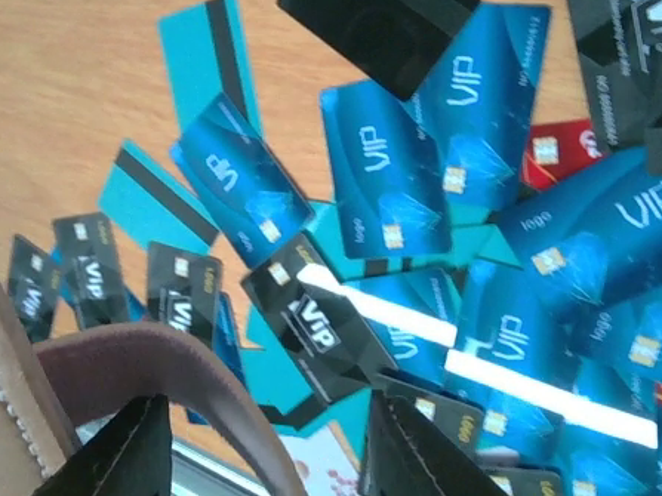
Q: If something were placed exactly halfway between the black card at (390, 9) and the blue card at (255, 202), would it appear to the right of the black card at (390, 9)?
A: no
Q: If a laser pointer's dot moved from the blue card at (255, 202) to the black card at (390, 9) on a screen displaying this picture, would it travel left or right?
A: right
